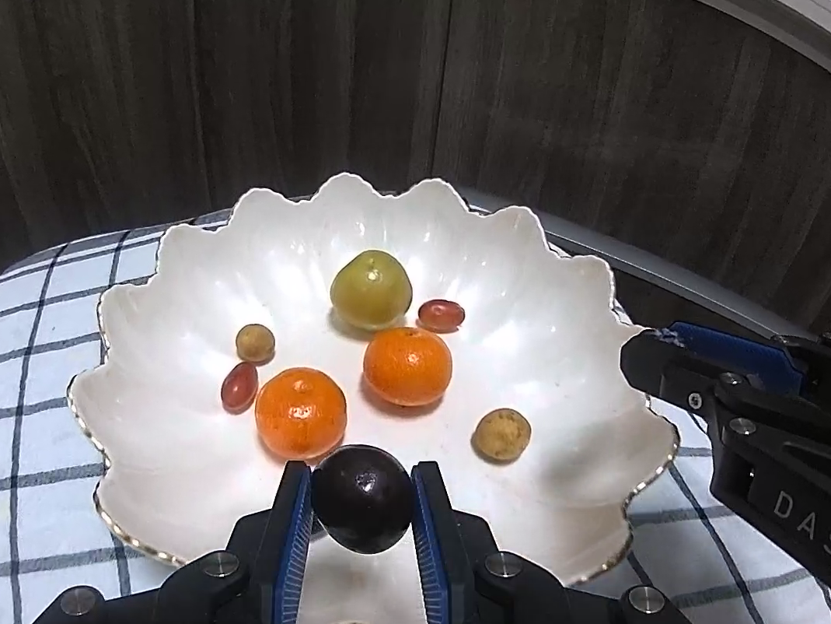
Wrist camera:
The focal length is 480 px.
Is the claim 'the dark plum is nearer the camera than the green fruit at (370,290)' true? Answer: yes
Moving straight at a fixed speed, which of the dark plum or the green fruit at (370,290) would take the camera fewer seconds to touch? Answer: the dark plum
